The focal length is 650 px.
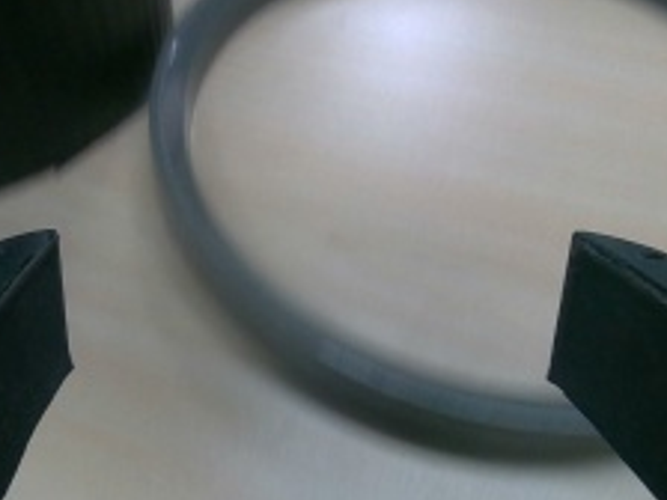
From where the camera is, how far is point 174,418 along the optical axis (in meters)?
0.19

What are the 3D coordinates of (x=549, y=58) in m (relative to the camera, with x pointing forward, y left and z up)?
(0.284, -0.090, 0.082)

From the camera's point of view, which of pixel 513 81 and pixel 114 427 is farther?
pixel 513 81

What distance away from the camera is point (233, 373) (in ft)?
0.64

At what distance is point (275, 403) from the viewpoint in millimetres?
192

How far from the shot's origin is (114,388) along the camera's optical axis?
190 mm

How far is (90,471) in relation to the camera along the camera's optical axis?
177 millimetres

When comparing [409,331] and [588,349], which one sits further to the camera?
[409,331]

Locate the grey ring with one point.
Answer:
[245, 296]

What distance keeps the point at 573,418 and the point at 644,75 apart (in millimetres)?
170

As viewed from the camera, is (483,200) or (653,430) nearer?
(653,430)

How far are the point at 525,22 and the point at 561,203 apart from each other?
102 millimetres

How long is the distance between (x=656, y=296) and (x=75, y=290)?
0.18m

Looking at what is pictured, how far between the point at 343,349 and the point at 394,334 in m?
0.04

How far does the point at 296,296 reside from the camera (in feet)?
0.69

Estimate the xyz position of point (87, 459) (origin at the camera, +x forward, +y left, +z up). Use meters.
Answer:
(0.178, 0.070, -0.060)

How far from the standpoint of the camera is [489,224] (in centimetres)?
23.2

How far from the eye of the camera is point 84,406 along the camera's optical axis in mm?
186
